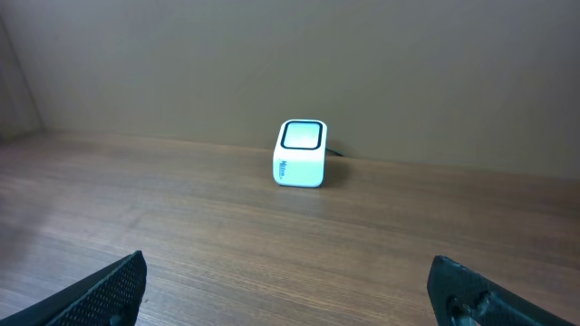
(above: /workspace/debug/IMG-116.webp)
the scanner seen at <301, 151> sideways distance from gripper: 2.2 centimetres to the right.
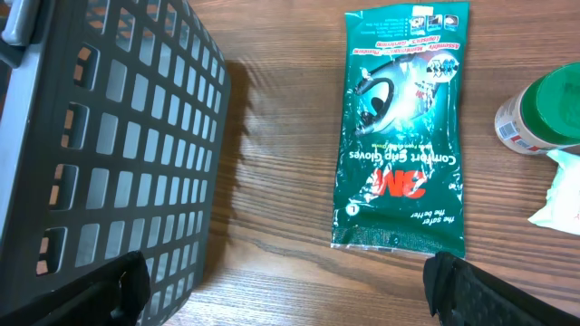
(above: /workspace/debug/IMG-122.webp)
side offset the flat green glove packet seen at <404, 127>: 13.0 centimetres to the right.
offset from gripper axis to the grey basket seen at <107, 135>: 11.9 centimetres to the left / 0.4 centimetres up.
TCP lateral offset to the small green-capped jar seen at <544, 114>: 21.3 centimetres to the right.
